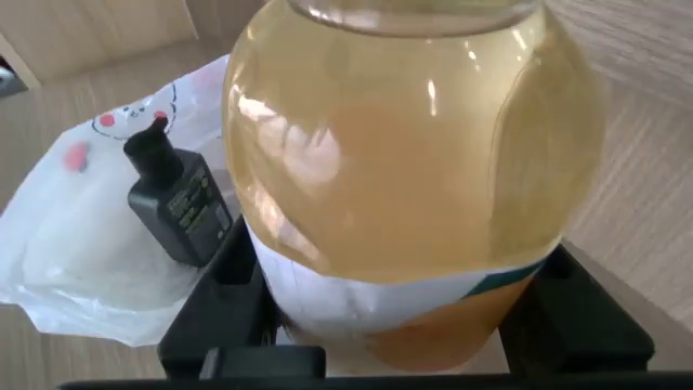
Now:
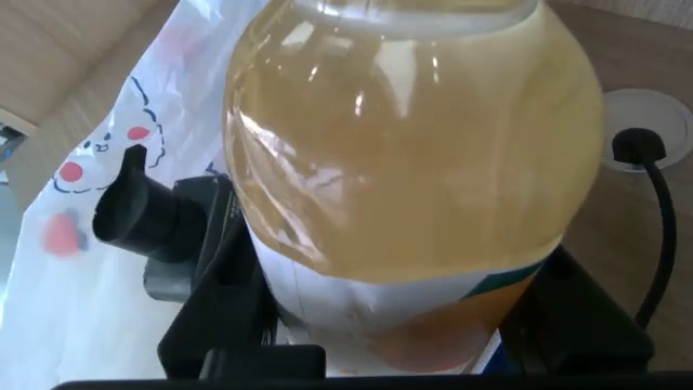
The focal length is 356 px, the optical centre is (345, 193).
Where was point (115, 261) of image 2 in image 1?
[100, 189]
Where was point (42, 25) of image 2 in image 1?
[92, 20]
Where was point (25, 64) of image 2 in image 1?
[61, 39]
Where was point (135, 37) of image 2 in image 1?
[158, 54]
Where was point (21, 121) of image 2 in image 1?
[30, 77]
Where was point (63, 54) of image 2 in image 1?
[95, 44]
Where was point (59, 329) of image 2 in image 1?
[44, 216]
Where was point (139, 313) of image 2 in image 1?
[97, 231]
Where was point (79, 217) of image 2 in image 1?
[90, 150]
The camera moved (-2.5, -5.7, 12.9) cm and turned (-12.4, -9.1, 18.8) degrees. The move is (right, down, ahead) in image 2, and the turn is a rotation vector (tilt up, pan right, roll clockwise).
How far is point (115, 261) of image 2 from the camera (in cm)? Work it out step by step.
Same point in image 1: (100, 189)
Lens distortion: small
Corrected for the turn = (100, 189) rotated by (12.4, 9.1, -18.8) degrees = (173, 180)
Shift in y = 180 - 261 = -81 px
Pixels from centre = 180 - 193 = -13 px
Depth = (focal length · move down - pixels from centre · move ahead) / shift = (356 · (-5.7) - (-13) · 12.9) / (-81) = (-2029.2 - (-167.7)) / (-81) = -1861.5 / (-81) = 23.0 cm
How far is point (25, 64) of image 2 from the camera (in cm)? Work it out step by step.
Same point in image 1: (61, 39)
Lens distortion: small
Corrected for the turn = (61, 39) rotated by (12.4, 9.1, -18.8) degrees = (80, 57)
Shift in x = 80 - 25 = 55 px
Pixels from centre = 80 - 345 = -265 px
Depth = (focal length · move right - pixels from centre · move ahead) / shift = (356 · (-2.5) - (-265) · 12.9) / 55 = (-890 - (-3418.5)) / 55 = 2528.5 / 55 = 46.0 cm
